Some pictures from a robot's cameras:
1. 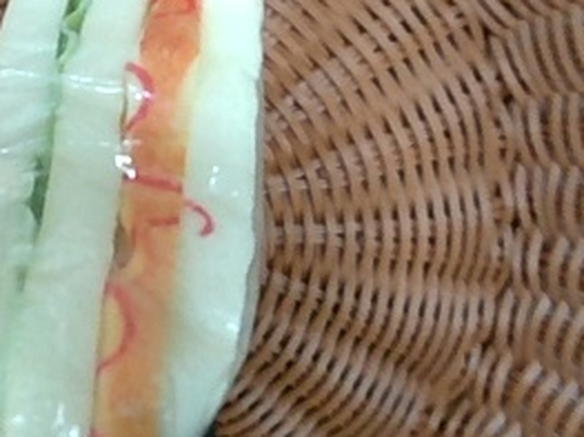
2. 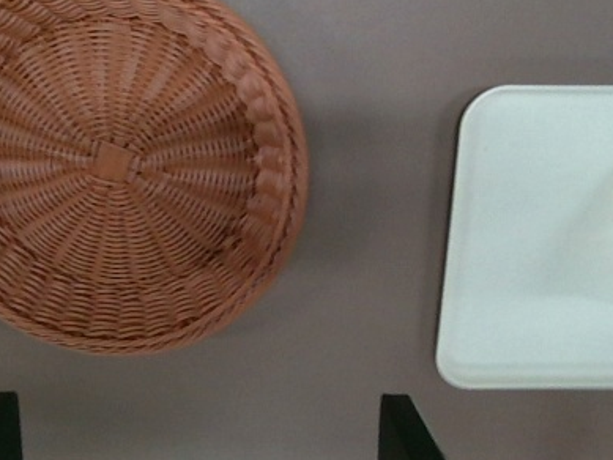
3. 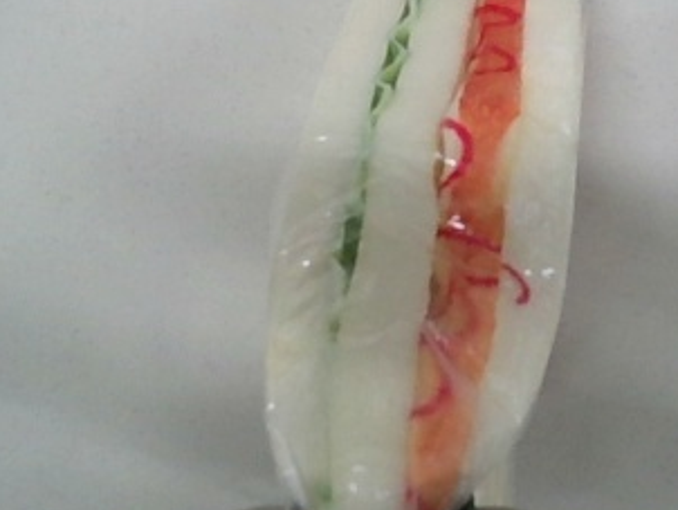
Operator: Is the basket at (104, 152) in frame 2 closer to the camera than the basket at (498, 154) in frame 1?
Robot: no
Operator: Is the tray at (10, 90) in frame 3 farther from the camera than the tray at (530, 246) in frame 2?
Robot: no
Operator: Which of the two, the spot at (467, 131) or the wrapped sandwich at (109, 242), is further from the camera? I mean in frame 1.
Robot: spot at (467, 131)
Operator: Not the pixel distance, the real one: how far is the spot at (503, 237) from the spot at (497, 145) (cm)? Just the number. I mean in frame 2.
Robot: 7.8
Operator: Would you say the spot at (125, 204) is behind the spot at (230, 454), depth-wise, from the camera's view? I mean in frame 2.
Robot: no
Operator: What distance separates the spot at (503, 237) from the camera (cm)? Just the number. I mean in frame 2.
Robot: 52.4
